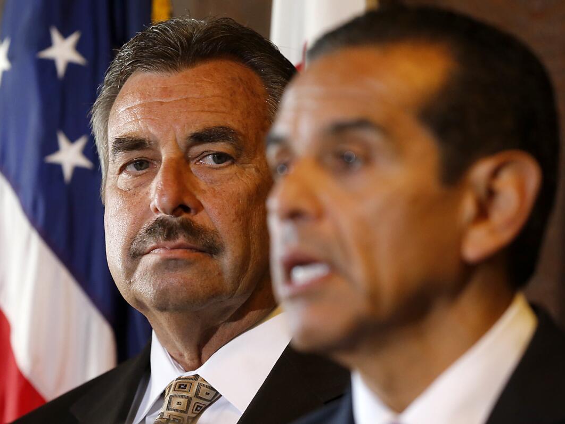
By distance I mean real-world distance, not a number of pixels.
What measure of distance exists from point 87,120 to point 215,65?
107cm

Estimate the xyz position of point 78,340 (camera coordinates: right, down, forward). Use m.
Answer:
(-0.75, 0.47, 3.16)

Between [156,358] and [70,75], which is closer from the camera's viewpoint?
[156,358]

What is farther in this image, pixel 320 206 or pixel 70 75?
pixel 70 75

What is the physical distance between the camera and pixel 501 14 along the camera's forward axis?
4.27m

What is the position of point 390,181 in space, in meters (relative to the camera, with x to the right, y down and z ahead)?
(0.15, -0.04, 1.17)

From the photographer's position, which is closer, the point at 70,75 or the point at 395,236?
the point at 395,236

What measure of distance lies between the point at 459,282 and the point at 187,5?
2.83 meters

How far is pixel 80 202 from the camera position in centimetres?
319

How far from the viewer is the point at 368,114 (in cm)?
119

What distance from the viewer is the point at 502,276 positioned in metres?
1.24

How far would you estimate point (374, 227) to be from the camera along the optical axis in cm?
116

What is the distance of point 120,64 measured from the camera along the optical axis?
2.43 metres

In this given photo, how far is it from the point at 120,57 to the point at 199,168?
50 centimetres

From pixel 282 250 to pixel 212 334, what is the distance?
41.7 inches

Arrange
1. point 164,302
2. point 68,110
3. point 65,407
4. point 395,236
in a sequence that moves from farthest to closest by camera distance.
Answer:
point 68,110 > point 65,407 > point 164,302 > point 395,236

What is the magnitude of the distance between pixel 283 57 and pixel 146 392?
100 cm

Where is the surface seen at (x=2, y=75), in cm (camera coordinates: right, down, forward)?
(-105, -51, 319)

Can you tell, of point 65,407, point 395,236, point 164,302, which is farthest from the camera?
point 65,407

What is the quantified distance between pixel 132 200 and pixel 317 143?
1.05 meters

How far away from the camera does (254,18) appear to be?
3.83m

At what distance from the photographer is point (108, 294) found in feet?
10.5

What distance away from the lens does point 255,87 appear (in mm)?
2304
